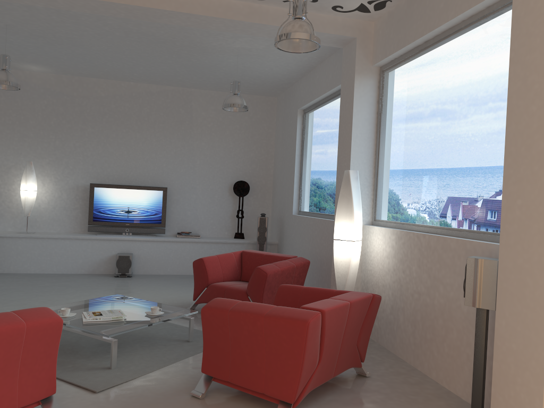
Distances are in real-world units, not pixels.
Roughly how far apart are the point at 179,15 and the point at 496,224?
366 centimetres

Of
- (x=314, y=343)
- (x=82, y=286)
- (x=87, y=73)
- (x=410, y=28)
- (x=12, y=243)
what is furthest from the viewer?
(x=87, y=73)

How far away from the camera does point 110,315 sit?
421 cm

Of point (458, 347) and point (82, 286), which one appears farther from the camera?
point (82, 286)

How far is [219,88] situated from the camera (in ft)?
29.4

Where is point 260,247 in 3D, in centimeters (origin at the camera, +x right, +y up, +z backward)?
(-21, -78, -853)

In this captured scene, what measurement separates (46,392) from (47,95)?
6883 millimetres

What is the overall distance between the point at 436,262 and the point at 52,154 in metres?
7.15

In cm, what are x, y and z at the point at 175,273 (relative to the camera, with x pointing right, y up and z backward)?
(-175, -125, -849)

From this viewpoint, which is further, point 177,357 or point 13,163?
point 13,163

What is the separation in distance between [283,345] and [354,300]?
682 millimetres

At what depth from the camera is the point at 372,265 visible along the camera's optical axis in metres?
5.11

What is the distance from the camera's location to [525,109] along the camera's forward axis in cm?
282

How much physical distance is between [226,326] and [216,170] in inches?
243

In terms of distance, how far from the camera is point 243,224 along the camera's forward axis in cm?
939

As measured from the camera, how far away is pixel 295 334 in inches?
116

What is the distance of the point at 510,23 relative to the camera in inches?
135

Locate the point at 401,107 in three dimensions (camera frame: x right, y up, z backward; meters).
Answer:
(1.35, 1.00, -4.91)

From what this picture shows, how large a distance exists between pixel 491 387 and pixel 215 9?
4.23 meters

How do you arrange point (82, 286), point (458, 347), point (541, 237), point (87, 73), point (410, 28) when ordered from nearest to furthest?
point (541, 237) < point (458, 347) < point (410, 28) < point (82, 286) < point (87, 73)

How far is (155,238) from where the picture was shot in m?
8.37

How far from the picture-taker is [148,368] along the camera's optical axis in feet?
12.6

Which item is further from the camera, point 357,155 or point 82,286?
point 82,286
